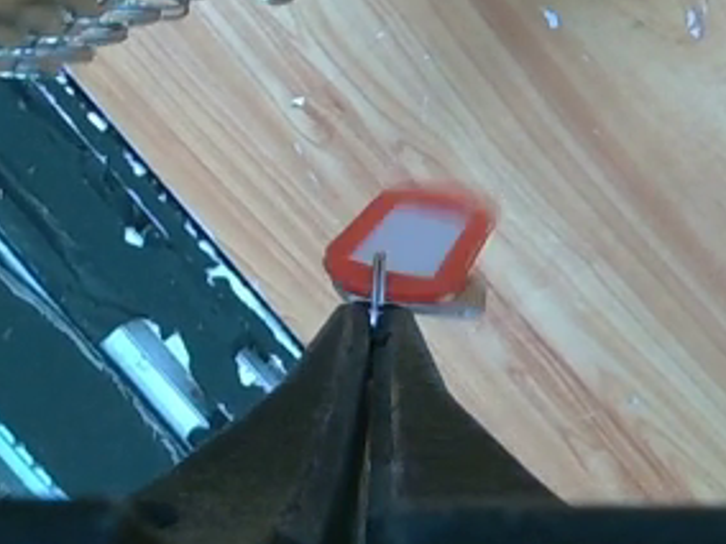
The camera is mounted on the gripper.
Q1. How far from the small red-tagged key at <410, 238> is point <448, 361>?
A1. 18.2 cm

Q2. Point <123, 366> and the small red-tagged key at <410, 238>: which of them is farther from the lens?
A2. Point <123, 366>

Q3. Tell me the distance from the camera to point <24, 443>.
A3. 39.5 cm

Q4. Report the depth value at point <11, 169>.
A4. 36.4 cm

